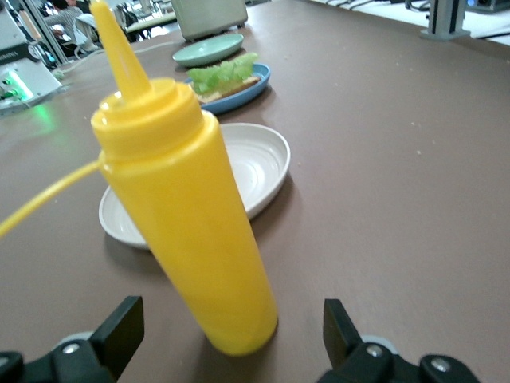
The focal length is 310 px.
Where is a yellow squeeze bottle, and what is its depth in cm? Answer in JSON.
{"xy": [165, 165], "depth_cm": 9.9}
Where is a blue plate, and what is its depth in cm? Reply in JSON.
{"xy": [218, 107], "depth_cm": 47.3}
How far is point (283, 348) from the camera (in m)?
0.177
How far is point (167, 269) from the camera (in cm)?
13.7
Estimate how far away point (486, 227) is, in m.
0.208
